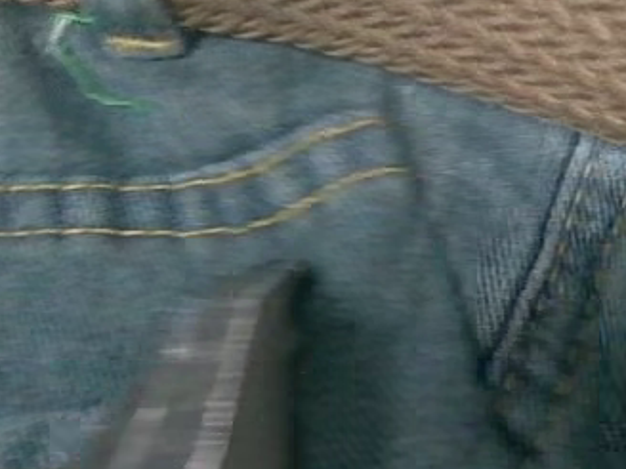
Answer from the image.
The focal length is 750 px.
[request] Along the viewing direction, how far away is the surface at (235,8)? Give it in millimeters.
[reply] 102 mm
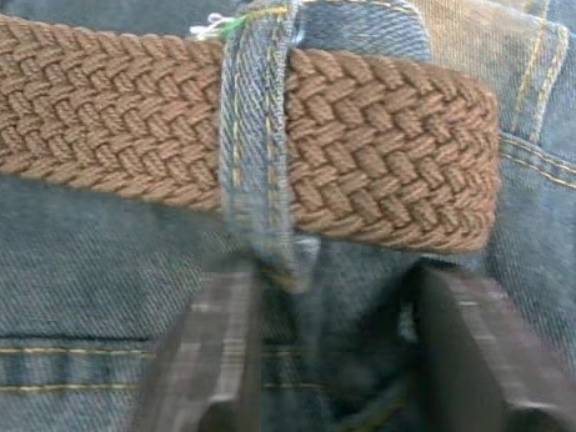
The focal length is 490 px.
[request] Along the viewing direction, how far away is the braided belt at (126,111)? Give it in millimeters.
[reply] 87 mm
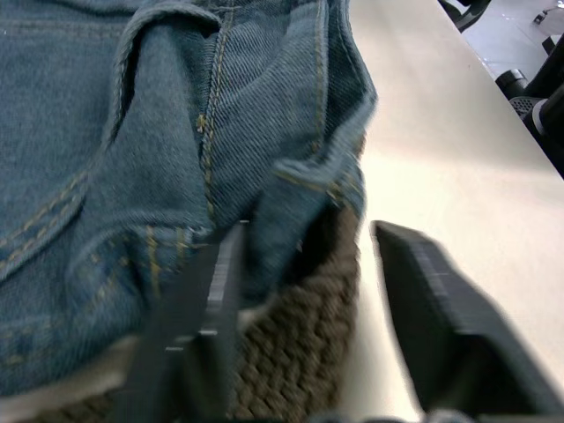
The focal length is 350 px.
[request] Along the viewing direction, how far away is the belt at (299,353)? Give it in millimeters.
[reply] 83 mm
